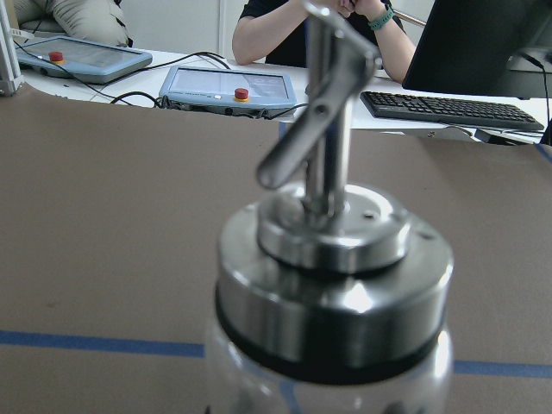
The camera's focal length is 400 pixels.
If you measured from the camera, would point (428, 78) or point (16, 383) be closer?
point (16, 383)
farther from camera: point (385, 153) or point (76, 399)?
point (385, 153)
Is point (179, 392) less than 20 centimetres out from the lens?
no
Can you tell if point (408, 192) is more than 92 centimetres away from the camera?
no
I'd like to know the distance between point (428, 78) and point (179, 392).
approx. 64.1 centimetres
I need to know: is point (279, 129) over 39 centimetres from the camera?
yes
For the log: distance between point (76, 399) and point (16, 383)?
approx. 3.8 centimetres
